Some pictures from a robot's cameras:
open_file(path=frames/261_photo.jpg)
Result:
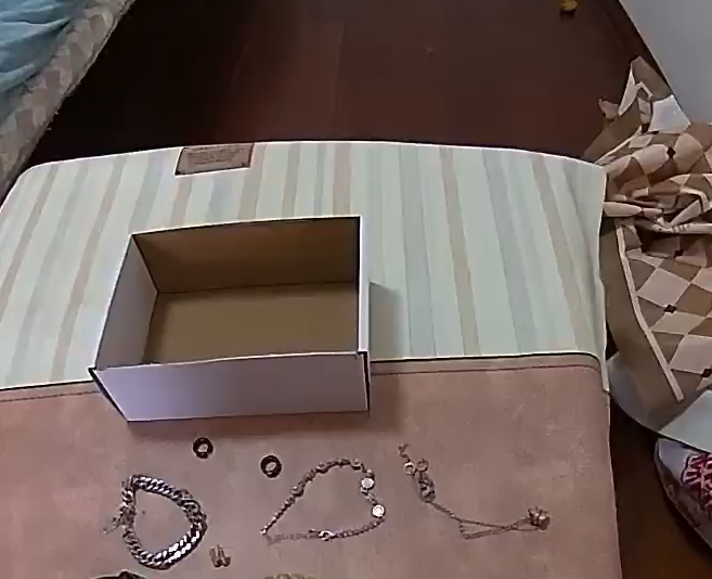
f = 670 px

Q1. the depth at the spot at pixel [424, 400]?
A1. 45.5 cm

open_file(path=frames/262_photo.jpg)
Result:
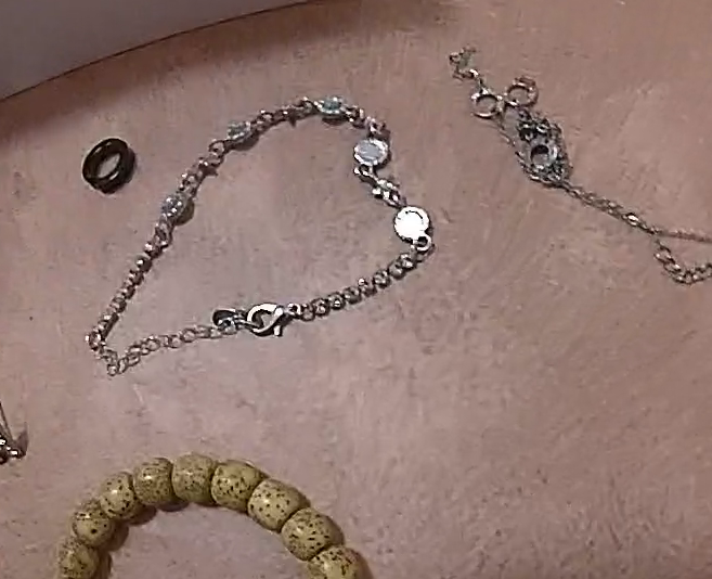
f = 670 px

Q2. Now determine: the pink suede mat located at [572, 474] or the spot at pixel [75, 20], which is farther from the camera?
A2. The spot at pixel [75, 20]

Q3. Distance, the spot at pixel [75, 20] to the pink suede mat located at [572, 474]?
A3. 16.5 cm

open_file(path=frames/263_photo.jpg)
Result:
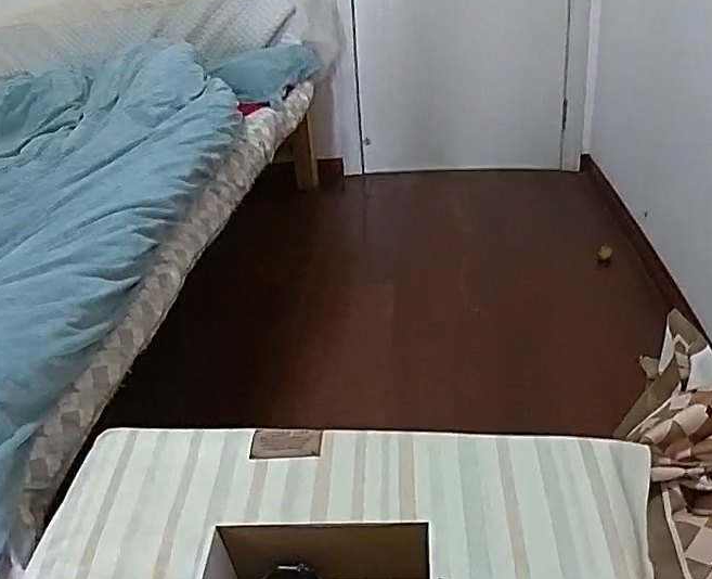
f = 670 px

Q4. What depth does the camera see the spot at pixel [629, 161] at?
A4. 203.3 cm

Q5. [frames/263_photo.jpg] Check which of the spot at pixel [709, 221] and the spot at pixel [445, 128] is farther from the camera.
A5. The spot at pixel [445, 128]

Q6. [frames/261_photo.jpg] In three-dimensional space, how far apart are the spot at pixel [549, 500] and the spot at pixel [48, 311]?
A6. 43.2 cm

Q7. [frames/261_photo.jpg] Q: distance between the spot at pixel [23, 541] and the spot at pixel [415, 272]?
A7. 35.8 cm

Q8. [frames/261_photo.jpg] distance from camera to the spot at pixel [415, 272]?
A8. 53.1 cm

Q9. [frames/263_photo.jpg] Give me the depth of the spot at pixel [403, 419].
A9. 137.8 cm

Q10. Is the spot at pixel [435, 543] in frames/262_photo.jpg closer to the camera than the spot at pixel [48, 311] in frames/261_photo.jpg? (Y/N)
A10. Y

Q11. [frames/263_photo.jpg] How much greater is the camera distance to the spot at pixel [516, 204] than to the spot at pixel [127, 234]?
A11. 134.2 cm

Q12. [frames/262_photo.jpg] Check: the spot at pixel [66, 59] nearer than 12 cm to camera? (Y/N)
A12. N

